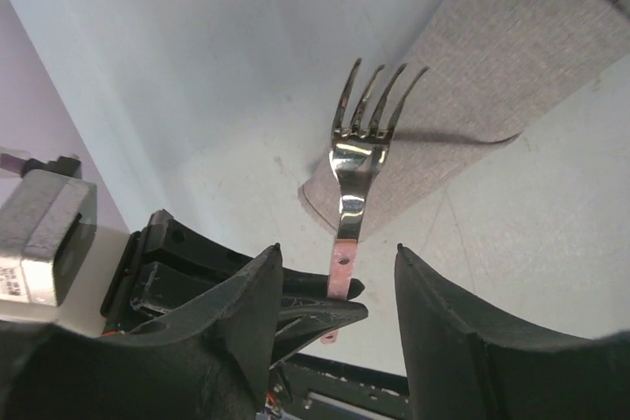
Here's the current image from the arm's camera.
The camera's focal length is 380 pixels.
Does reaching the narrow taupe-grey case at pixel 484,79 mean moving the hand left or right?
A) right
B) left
A)
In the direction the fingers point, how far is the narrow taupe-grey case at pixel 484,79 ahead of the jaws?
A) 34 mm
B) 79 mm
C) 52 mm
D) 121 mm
D)
